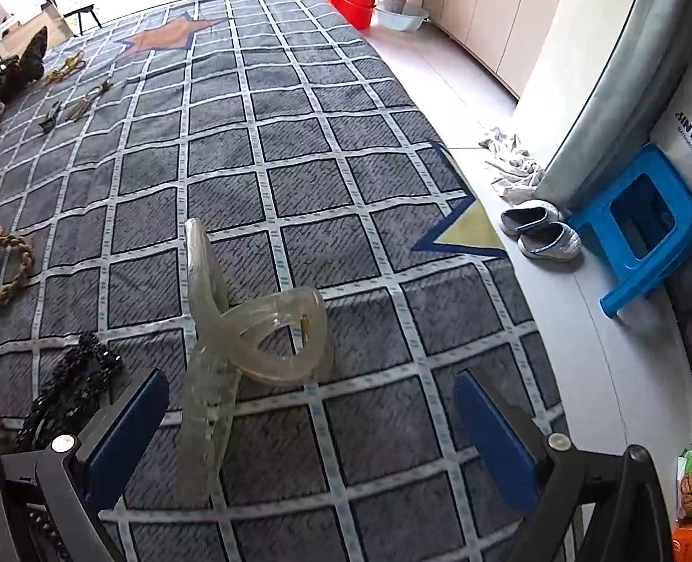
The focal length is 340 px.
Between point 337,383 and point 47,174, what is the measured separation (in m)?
0.231

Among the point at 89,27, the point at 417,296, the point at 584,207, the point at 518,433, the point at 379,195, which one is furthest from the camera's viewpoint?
the point at 89,27

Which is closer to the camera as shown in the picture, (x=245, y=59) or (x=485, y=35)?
(x=245, y=59)

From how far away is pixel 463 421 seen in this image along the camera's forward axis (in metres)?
0.101

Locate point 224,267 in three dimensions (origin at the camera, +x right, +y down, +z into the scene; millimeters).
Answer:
(-52, -6, 140)

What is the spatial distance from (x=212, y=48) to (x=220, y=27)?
6.3cm

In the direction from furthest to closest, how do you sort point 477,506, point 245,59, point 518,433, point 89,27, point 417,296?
1. point 89,27
2. point 245,59
3. point 417,296
4. point 477,506
5. point 518,433

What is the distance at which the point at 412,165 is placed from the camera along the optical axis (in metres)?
0.180

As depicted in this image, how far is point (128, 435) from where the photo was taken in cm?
7.1

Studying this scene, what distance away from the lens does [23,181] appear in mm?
153

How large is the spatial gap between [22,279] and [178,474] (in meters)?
0.135

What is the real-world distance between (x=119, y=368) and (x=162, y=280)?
43mm

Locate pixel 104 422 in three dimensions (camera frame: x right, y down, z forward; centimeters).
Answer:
(-6.2, 3.8, 6.6)

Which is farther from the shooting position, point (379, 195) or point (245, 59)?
point (245, 59)

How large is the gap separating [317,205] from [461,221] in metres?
0.072

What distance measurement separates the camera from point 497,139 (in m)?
1.064

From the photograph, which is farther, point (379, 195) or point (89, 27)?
point (89, 27)

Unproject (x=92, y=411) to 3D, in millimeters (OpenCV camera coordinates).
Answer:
(-102, 55, 103)

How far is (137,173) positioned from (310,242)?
0.369 ft

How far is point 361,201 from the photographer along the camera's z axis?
163 millimetres

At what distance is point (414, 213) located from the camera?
16.1 cm

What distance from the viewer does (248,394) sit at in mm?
117

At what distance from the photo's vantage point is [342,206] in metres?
0.160
